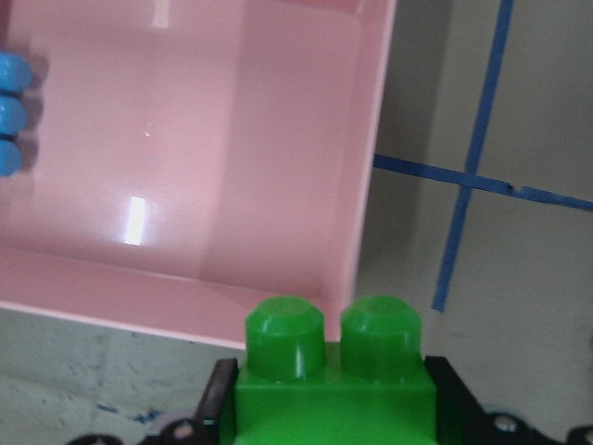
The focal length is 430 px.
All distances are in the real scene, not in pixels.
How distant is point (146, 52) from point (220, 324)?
21.6 centimetres

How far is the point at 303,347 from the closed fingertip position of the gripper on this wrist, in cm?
3.1

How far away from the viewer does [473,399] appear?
12.1cm

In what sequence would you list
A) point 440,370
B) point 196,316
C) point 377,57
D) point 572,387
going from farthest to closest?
point 572,387, point 196,316, point 377,57, point 440,370

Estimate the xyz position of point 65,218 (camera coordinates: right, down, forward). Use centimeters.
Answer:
(-18.3, -0.4, 33.8)

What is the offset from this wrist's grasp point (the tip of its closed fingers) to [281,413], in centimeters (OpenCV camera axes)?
(-1.7, 0.1, -2.8)

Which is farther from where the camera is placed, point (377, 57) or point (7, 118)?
point (7, 118)

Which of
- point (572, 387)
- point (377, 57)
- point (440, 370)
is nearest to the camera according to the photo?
point (440, 370)

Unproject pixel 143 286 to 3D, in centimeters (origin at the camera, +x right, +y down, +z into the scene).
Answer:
(-11.0, 4.5, 30.7)

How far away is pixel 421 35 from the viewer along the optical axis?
0.323 meters

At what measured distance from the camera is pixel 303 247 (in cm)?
33.4

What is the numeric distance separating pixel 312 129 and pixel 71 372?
0.273 meters

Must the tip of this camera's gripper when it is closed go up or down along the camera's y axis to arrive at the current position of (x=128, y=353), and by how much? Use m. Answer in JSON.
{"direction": "down", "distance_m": 0.046}

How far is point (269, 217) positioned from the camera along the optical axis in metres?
0.334

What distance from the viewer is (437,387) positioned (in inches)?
5.28

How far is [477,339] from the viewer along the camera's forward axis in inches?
13.18

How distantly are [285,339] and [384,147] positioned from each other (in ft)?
0.739

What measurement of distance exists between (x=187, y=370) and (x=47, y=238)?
0.499 feet

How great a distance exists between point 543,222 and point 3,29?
442 mm

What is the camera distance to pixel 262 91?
1.077 feet

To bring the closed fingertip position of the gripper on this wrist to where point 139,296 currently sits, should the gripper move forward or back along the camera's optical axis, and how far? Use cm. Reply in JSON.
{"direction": "forward", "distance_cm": 12.6}

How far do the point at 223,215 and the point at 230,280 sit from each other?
0.051 metres

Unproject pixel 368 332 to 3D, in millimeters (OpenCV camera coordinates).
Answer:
(22, 34, 135)

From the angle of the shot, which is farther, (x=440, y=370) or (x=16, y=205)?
(x=16, y=205)

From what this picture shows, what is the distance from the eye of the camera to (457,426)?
122mm

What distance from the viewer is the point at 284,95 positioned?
12.92 inches
